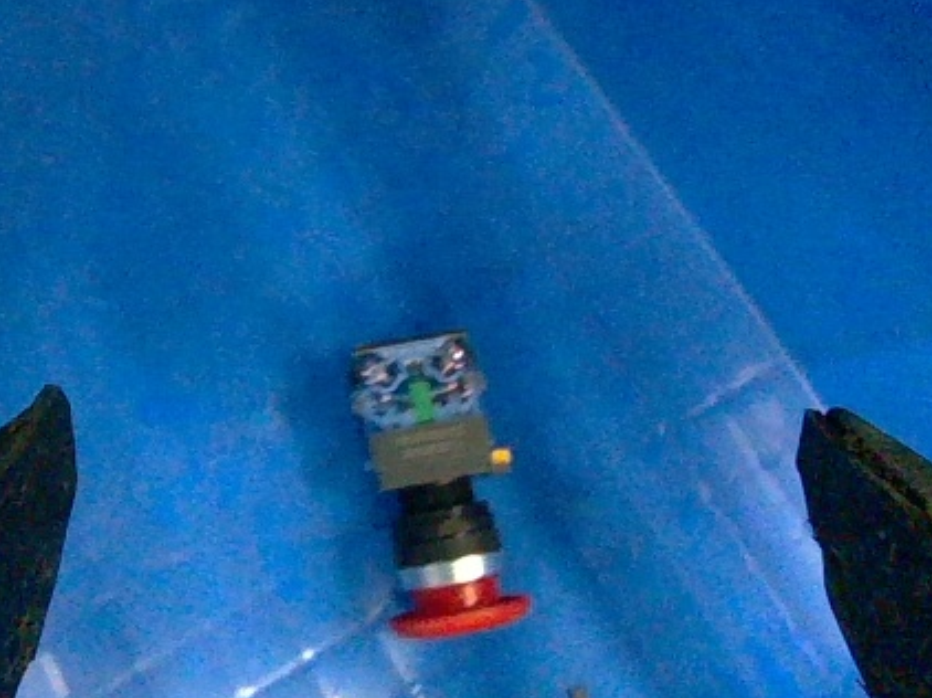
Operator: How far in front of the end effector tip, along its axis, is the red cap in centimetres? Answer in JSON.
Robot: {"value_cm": 6.9}
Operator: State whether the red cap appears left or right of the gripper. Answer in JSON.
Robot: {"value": "right"}
